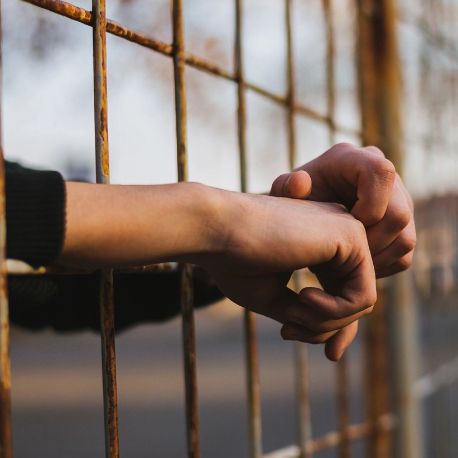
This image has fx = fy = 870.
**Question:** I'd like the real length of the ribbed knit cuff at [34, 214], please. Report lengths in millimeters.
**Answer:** about 100 millimeters

